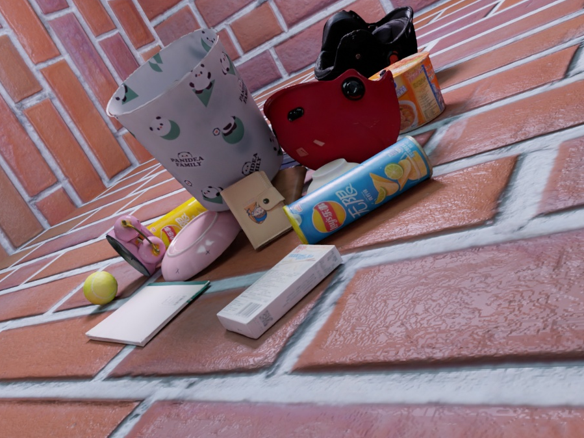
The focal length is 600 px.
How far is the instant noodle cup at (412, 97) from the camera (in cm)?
116.0
